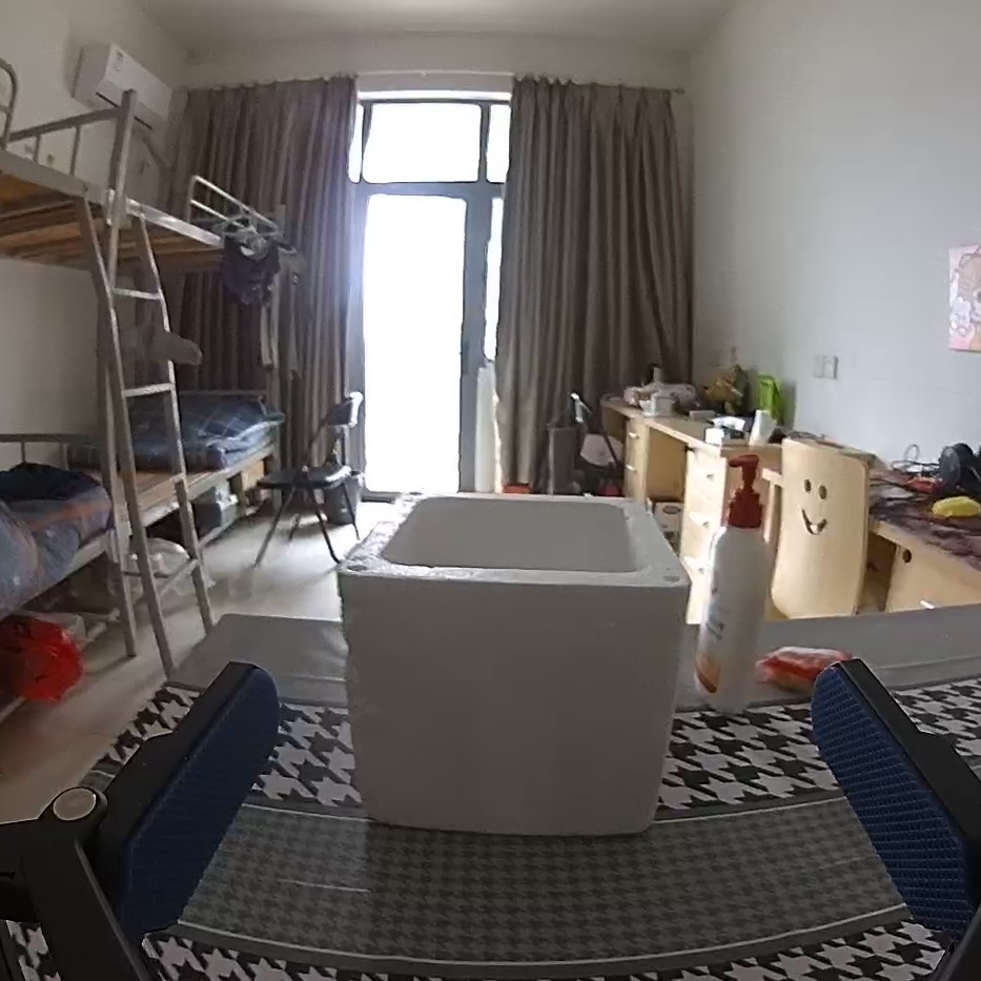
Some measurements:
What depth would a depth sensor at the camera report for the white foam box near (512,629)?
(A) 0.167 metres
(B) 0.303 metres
B
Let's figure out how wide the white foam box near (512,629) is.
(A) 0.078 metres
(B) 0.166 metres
B
